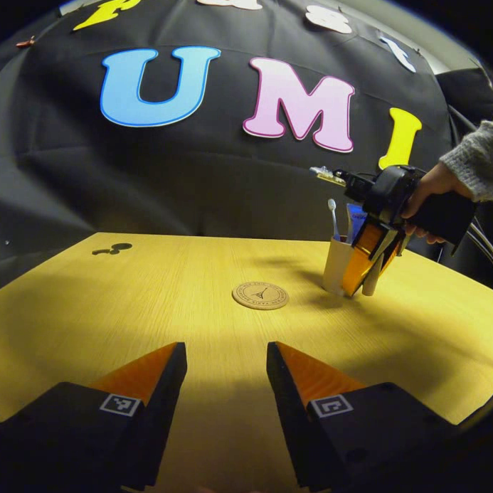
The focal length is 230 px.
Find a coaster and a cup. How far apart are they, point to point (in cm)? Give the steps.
Coaster: at (260, 295), depth ≈ 37.2 cm
Cup: at (336, 264), depth ≈ 38.0 cm
Gap in the image plane ≈ 15.3 cm
Depth gap = 38.0 − 37.2 = 0.8 cm
Straight-line distance = √(gap in the image plane² + depth gap²) = √(15.3² + 0.8²) = 15.3 cm
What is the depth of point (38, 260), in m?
0.546
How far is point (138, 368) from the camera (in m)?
0.103
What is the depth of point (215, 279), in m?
0.424
